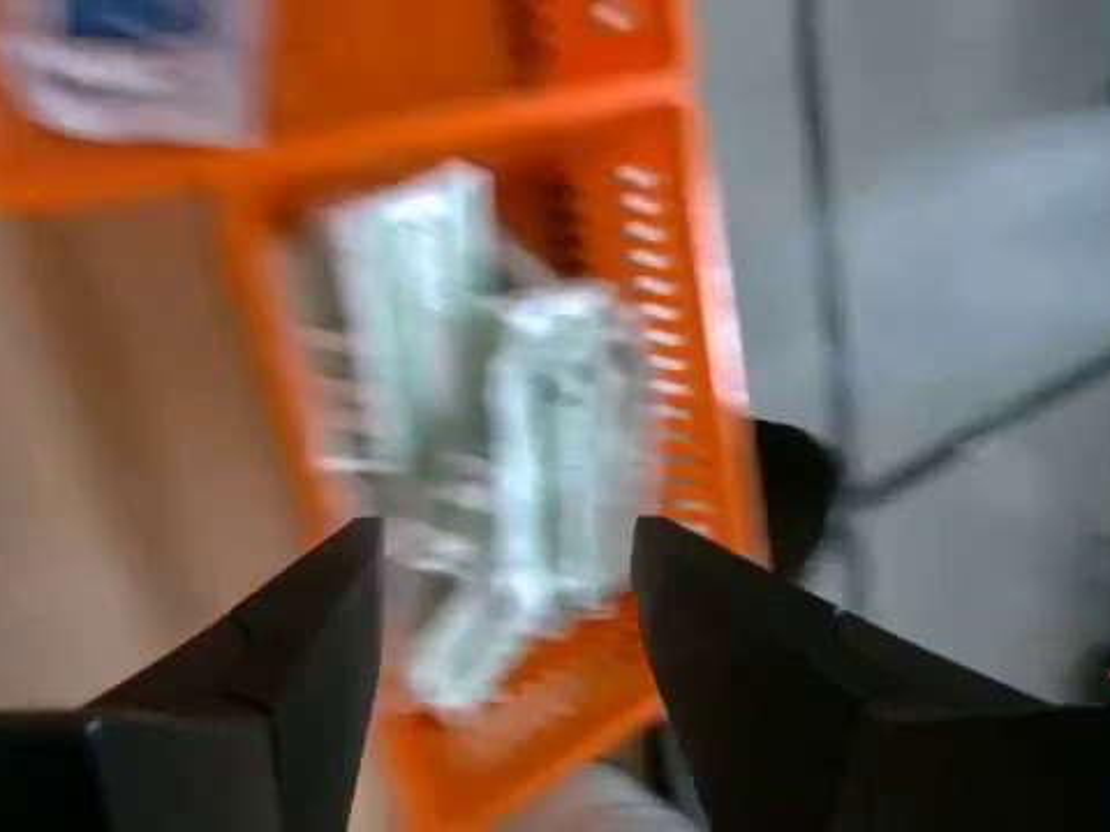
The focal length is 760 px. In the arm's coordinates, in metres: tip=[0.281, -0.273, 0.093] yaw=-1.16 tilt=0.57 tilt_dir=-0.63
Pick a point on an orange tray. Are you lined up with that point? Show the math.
Orange tray: pixel (570, 130)
Spot straight below the gripper: (369, 485)
Offset right in the image ≈ 0.044 m
Offset up in the image ≈ 0.075 m
Image right, in the arm's axes = (cos(yaw), sin(yaw)) = (cos(-1.16), sin(-1.16)) = (0.399, -0.917)
Image up, in the arm's axes = (-sin(yaw), cos(yaw)) = (0.917, 0.399)
Move = offset right × image right + offset up × image up = 0.044 × (0.399, -0.917) + 0.075 × (0.917, 0.399) = (0.086, -0.010) m
Target = tip + move = (0.281, -0.273) + (0.086, -0.010) = (0.367, -0.283) m
Distance to move = √(0.086² + (-0.010)²) = 0.087 m
Lined up (within 0.02 m)? 0.087 ≥ 0.02, so no
